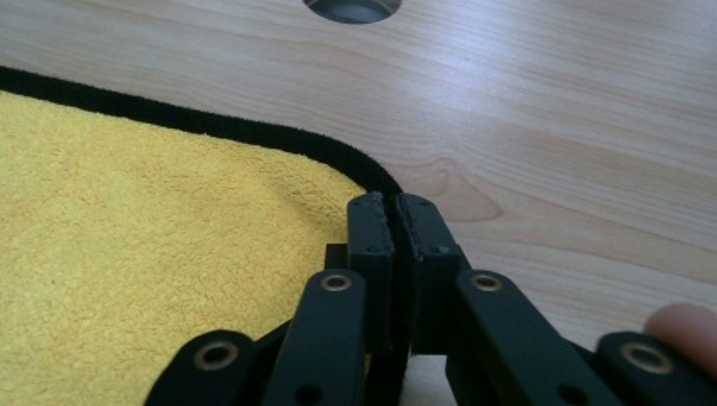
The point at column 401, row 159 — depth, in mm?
approximately 136mm

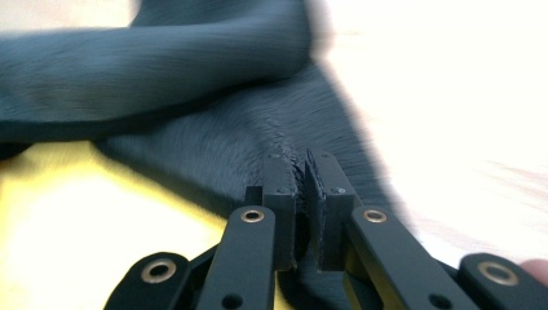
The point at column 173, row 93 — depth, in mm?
approximately 147mm

